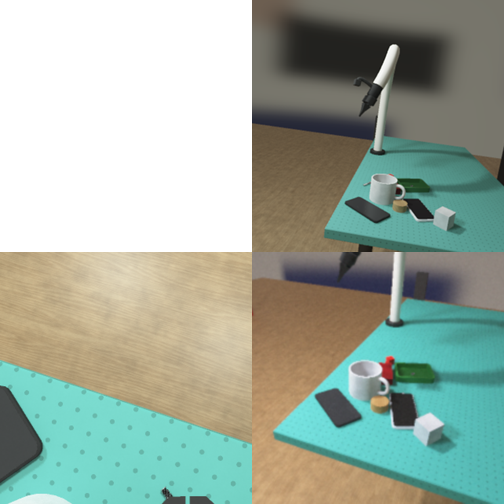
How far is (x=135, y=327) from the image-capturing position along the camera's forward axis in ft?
4.149

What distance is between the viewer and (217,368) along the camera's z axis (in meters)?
1.208

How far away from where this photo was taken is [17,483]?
403mm

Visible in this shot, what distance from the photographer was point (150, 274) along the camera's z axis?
1.267 meters
